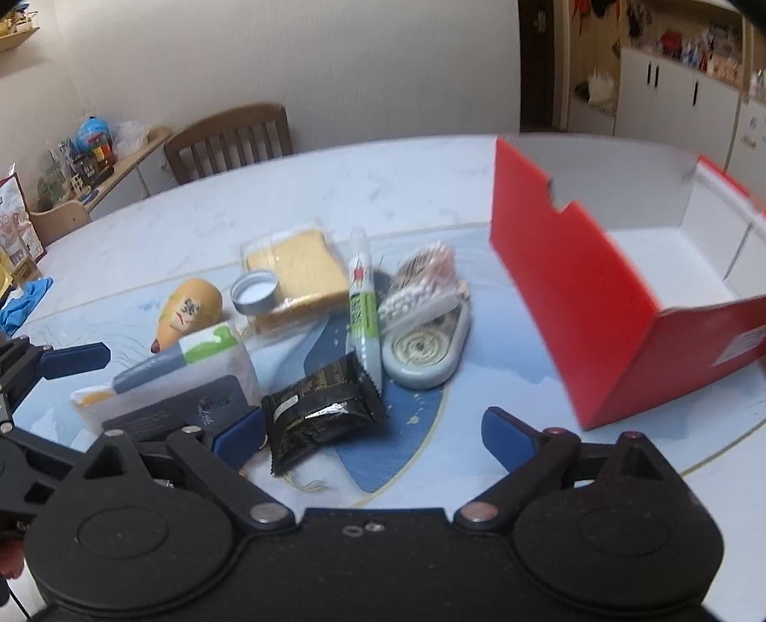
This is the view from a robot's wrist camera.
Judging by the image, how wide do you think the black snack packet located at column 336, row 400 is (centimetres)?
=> 4.0cm
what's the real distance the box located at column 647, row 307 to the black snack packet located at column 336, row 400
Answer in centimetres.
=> 16.6cm
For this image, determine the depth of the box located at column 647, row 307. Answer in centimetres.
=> 11.9cm
